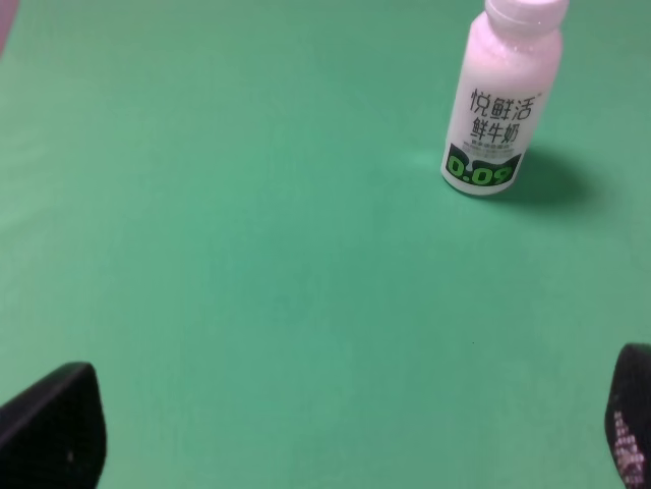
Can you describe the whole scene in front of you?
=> A plain green surface fills most of the view, and a white bottle with dark Chinese lettering and a black and green band near its base stands toward the upper right. Two dark gripper fingers poke in at the lower left and lower right corners. The rest of the surface is empty.
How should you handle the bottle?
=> Grip it gently around the body and keep it upright.
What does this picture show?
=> A small white bottle with Chinese writing on its label stands on a green surface, with dark gripper fingers showing at the lower corners.
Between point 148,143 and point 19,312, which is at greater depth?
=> point 148,143
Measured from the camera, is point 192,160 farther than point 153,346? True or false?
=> true
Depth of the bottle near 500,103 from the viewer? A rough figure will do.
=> roughly 342 mm
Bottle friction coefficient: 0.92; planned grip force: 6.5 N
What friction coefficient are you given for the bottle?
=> It is 0.92.
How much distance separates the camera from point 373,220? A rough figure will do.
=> roughly 406 mm
